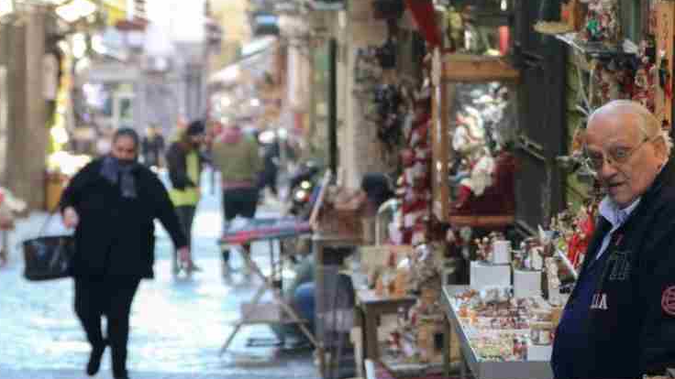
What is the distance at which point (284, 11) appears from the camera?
3771 cm

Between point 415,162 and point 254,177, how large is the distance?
994 cm

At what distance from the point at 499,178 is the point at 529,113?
510mm

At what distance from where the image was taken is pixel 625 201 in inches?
269

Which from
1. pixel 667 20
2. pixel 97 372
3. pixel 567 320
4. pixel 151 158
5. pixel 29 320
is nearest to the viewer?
pixel 567 320

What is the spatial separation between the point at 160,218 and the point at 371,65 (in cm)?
911

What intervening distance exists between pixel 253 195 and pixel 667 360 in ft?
59.4

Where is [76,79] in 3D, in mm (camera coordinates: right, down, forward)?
(-6638, -2816, 55775)

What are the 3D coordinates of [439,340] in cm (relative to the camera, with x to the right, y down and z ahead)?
(57, 85, 1226)

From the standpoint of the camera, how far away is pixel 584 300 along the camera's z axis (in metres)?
7.02

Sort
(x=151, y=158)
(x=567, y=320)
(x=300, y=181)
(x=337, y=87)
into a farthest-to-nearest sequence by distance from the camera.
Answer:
(x=151, y=158) > (x=337, y=87) > (x=300, y=181) > (x=567, y=320)

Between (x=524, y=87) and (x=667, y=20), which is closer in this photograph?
(x=667, y=20)

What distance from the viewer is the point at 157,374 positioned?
1598 centimetres

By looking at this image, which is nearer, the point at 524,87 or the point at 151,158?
the point at 524,87

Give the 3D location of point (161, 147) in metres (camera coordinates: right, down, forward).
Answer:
(-3.80, -0.91, 47.44)

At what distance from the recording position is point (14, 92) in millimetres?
40784

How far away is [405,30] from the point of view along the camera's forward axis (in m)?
22.2

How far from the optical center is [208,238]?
3167cm

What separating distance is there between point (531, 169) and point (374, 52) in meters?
10.2

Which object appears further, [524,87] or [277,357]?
[277,357]

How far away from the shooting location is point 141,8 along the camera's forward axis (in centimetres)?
7574

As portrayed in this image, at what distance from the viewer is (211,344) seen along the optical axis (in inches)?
710

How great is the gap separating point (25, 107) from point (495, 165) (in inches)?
1120
